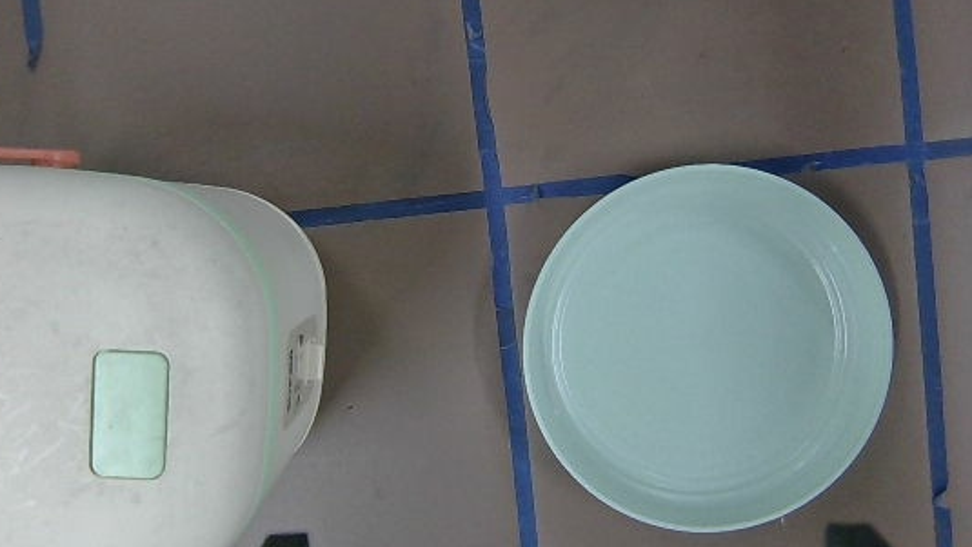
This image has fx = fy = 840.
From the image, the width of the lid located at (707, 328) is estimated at 205 millimeters.
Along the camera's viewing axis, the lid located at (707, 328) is 475 millimeters out.
